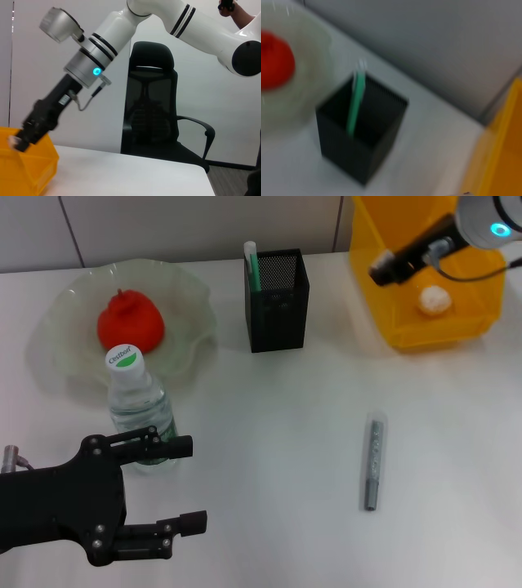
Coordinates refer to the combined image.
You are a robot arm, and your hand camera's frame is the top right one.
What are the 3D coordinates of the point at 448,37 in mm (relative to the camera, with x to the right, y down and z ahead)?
(78, -87, 357)

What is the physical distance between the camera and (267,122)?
356 millimetres

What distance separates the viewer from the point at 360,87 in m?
0.27

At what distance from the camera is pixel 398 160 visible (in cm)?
35.4

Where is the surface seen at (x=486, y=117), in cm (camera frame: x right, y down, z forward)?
(15.3, 3.2, 41.3)

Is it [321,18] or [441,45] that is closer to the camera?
[441,45]

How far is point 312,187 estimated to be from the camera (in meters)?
0.31

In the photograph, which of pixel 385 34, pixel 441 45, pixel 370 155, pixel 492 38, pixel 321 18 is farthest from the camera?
pixel 321 18

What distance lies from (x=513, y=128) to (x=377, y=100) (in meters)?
0.20

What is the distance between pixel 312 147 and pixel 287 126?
1.94 inches

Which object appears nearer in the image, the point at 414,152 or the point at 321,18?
the point at 414,152

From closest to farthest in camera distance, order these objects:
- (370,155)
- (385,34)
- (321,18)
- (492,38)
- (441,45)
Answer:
(370,155) < (492,38) < (441,45) < (385,34) < (321,18)

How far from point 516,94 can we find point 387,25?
0.724 ft

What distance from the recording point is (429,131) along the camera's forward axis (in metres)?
0.39

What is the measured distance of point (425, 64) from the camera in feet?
1.35

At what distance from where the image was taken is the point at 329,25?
488mm

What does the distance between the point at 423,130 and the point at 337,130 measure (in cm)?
17.6

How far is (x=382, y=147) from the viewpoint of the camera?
0.914 feet

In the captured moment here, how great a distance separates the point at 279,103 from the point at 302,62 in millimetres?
81

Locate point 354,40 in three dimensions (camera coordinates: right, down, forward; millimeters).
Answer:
(-76, -112, 476)

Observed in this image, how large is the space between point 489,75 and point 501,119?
0.305ft

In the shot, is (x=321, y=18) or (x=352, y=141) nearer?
(x=352, y=141)

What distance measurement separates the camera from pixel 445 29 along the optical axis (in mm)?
351
